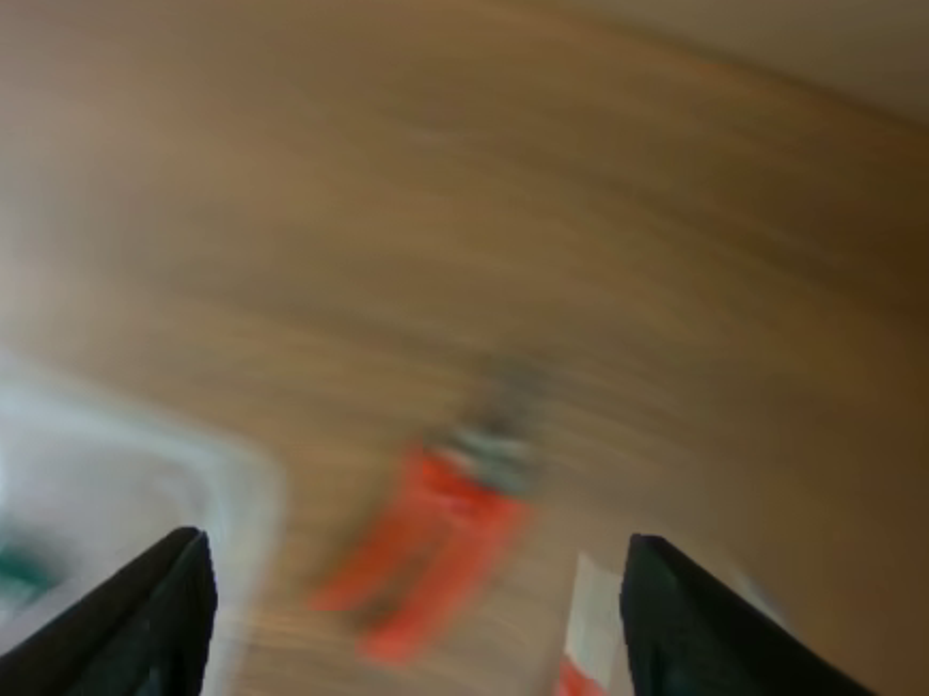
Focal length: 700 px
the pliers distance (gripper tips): 272 mm.
